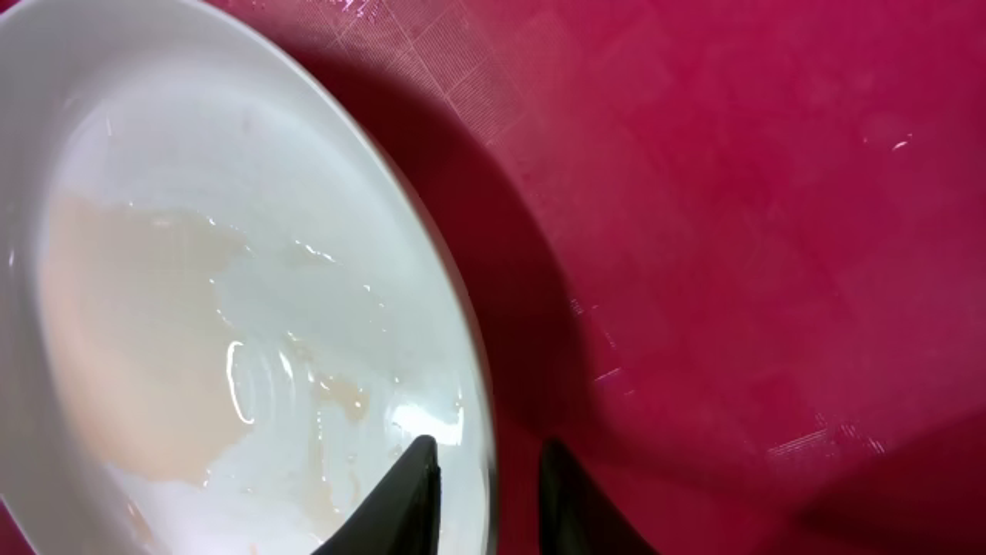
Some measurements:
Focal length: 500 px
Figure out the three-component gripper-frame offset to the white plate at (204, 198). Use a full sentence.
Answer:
Seen from the gripper's frame, the fingertips reach the white plate by moving 0.073 m to the left, 0.036 m up and 0.051 m forward.
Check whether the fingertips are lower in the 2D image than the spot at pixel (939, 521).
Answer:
No.
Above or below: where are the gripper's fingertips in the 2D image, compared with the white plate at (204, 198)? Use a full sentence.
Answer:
The gripper's fingertips appear below the white plate at (204, 198) in the 2D image.
